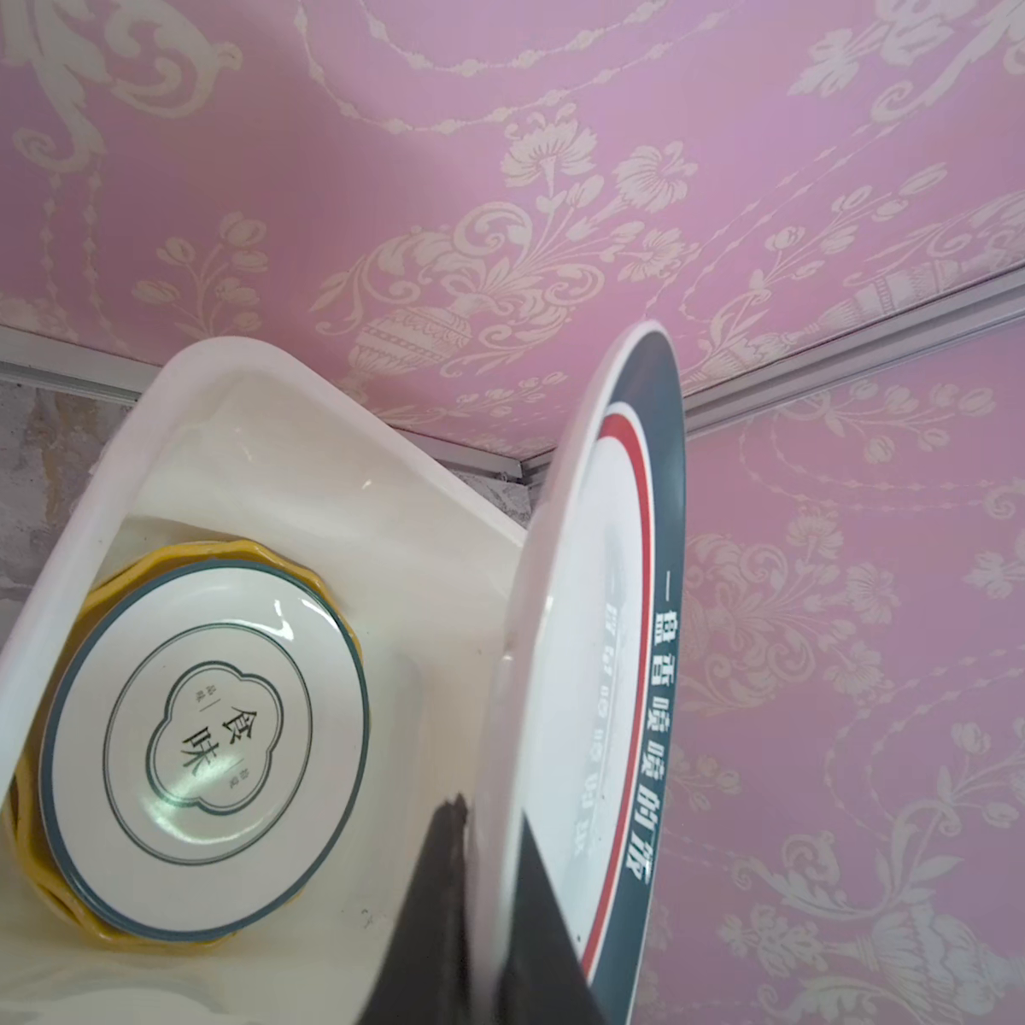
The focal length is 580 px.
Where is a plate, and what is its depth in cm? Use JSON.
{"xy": [207, 735], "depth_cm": 31.7}
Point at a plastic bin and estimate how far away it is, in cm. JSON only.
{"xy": [241, 453], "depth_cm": 26.3}
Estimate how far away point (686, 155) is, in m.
0.298
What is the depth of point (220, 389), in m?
0.226
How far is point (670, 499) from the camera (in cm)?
19.5
